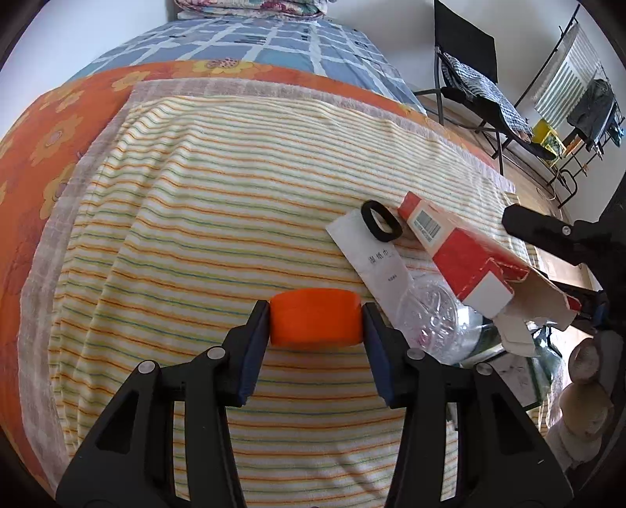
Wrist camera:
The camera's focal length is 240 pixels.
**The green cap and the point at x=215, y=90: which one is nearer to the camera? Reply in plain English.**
I can't find the green cap in this picture.

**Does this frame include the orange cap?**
Yep.

